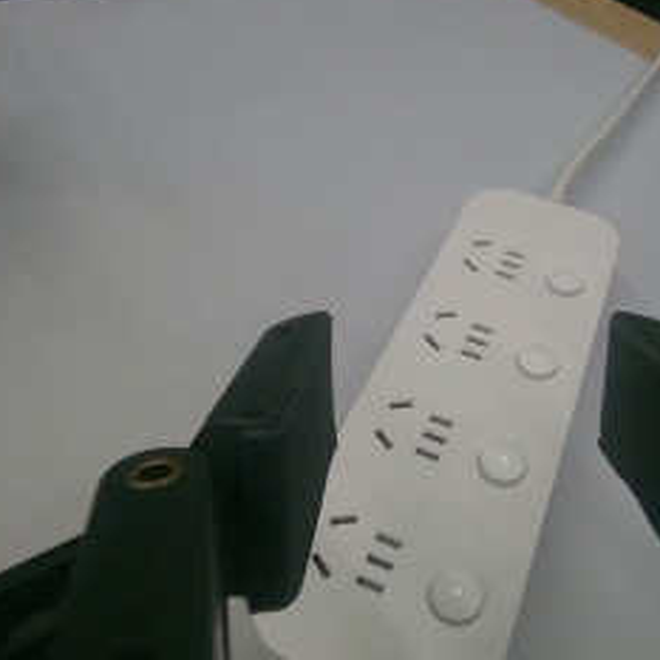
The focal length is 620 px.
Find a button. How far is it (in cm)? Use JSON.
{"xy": [457, 584], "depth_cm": 16.4}
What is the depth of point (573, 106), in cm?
38.5
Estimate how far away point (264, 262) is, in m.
0.284
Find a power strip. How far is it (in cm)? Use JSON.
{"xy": [451, 434], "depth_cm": 19.5}
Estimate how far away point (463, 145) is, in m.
0.351
